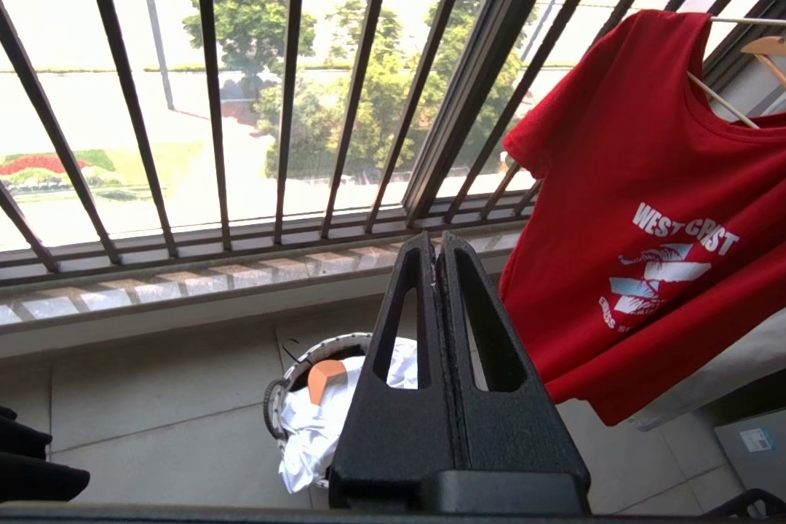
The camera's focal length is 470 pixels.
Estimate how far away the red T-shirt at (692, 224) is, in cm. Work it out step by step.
Physical size ~ 36.7 cm
Edge pixels: (582, 59), (758, 323)
Size in pixels = sqrt((758 - 582)**2 + (323 - 59)**2) = 317 px
Depth = focal length * physical size / size in pixels = 470 * 36.7 / 317 = 54.4 cm
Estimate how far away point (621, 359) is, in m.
0.64
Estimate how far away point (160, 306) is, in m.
1.12
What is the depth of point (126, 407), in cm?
122.3
